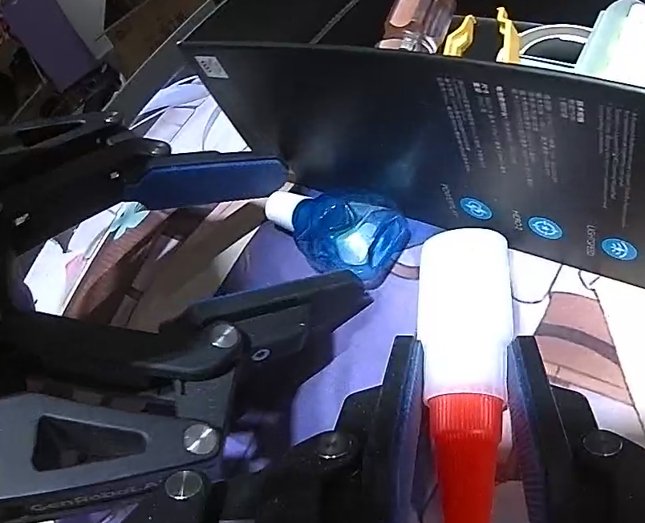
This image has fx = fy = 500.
Along the viewing direction, how far away is the red cap seen at <466, 457>?
Answer:
About 105mm
How far back from the lens is the black box seen at <601, 174>?
Answer:
About 90mm
Under 200mm from the camera, the surface at <166, 359>? Return a boolean.
Answer:
True
How far away from the viewer does the surface at <102, 150> sit?
Answer:
About 153mm
